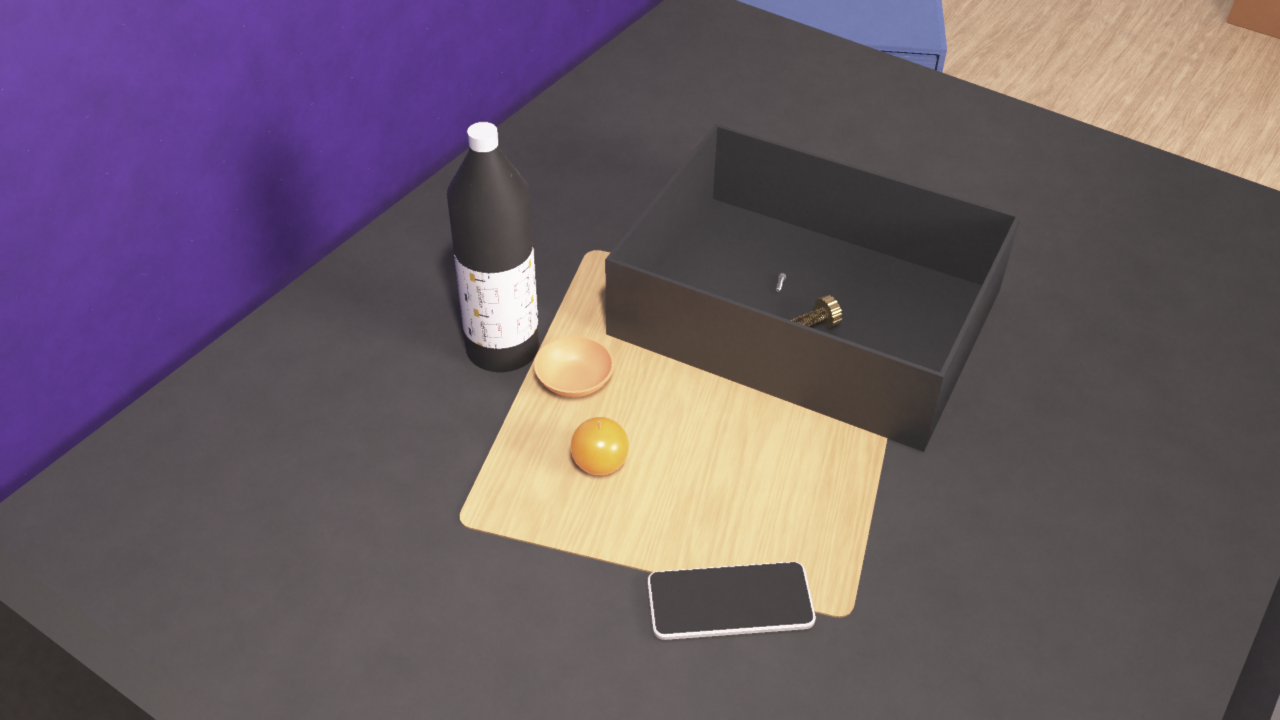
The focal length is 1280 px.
Q: closer one? the bolt at (822,313) / the phone at (730,600)
A: phone
Q: between the bottle at (493,255) and the surface at (679,10) which is further from camera
A: surface at (679,10)
Q: Depth of the bowl at (574,365) from the viewer? (Unit: feet) Round it. Leave out the unit.
A: 5
Q: Report the point-to-point distance between the surface at (943,343) and the surface at (679,10). (Unit: feet) Round it. Leave out the unit.
A: 3
